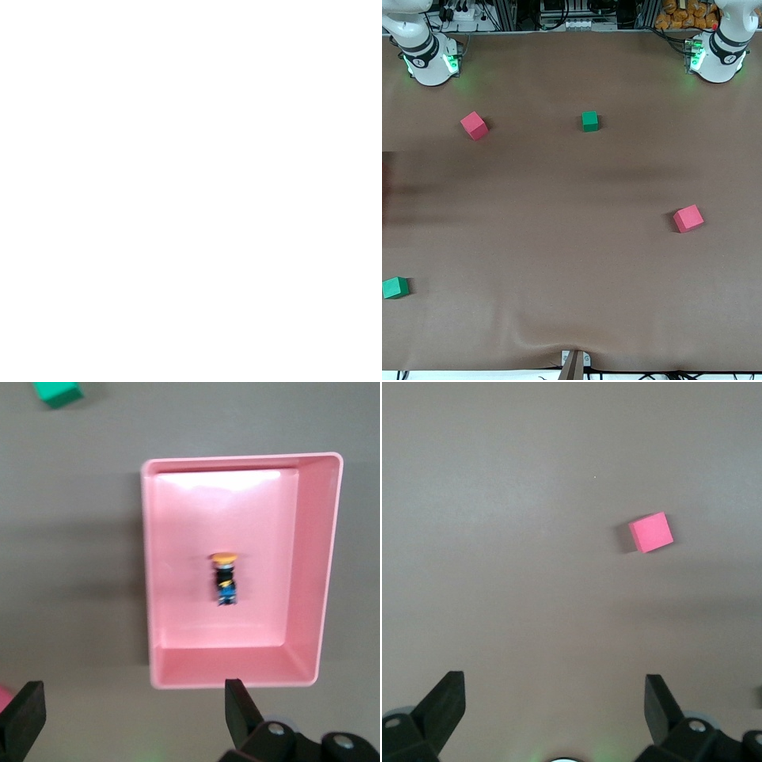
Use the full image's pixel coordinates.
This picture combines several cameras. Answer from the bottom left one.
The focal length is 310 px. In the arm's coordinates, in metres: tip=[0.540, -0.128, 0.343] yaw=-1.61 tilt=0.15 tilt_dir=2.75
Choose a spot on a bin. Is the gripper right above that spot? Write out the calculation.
Bin: at (149, 579)
Going straight down, the gripper lands at: (157, 555)
Error right in the picture ≈ -0.008 m
Error up in the picture ≈ -0.017 m
Picture right, in the arm's axes = (cos(yaw), sin(yaw)) = (cos(-1.61), sin(-1.61)) = (-0.039, -0.999)
Picture up, in the arm's axes = (-sin(yaw), cos(yaw)) = (0.999, -0.039)
Move = error right · picture right + error up · picture up = -0.008 · (-0.039, -0.999) + (-0.017) · (0.999, -0.039) = (-0.017, 0.009) m
Goal = tip + move = (0.540, -0.128) + (-0.017, 0.009) = (0.523, -0.119) m
Length of the move = √((-0.017)² + 0.009²) = 0.019 m
Lined up (within 0.02 m)? 0.019 < 0.02, so yes
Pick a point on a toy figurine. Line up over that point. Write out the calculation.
Toy figurine: at (224, 577)
Going straight down, the gripper lands at: (157, 555)
Error right in the picture ≈ 0.104 m
Error up in the picture ≈ -0.031 m
Picture right, in the arm's axes = (cos(yaw), sin(yaw)) = (cos(-1.61), sin(-1.61)) = (-0.039, -0.999)
Picture up, in the arm's axes = (-sin(yaw), cos(yaw)) = (0.999, -0.039)
Move = error right · picture right + error up · picture up = 0.104 · (-0.039, -0.999) + (-0.031) · (0.999, -0.039) = (-0.035, -0.103) m
Goal = tip + move = (0.540, -0.128) + (-0.035, -0.103) = (0.505, -0.231) m
Length of the move = √((-0.035)² + (-0.103)²) = 0.109 m
Lined up before moving (within 0.02 m)? 0.109 ≥ 0.02, so no
